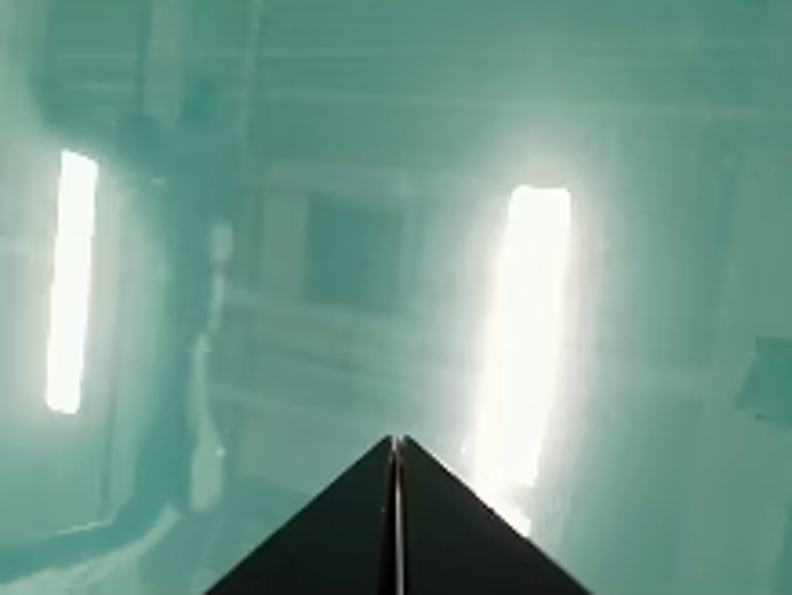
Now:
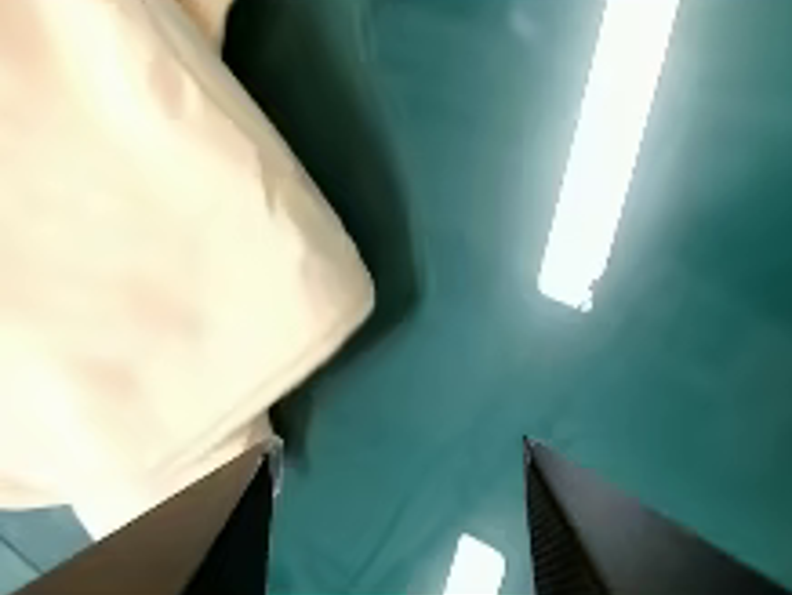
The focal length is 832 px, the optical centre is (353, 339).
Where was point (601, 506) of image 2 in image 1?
on the gripper
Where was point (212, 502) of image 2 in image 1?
on the gripper
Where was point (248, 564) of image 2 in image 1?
on the gripper
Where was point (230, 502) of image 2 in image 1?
on the gripper
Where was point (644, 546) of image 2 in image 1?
on the gripper
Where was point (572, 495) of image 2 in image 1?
on the gripper
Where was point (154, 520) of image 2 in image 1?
on the gripper
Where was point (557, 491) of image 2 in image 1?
on the gripper
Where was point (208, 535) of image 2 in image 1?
on the gripper
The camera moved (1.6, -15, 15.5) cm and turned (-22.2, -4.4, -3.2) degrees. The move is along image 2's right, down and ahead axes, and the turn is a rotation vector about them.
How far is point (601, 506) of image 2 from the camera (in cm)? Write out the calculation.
In image 1: it moves with the camera, so can't triangulate
Estimated depth ≈ 13.5 cm
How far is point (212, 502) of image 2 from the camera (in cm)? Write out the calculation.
In image 1: it moves with the camera, so can't triangulate
Estimated depth ≈ 13.3 cm
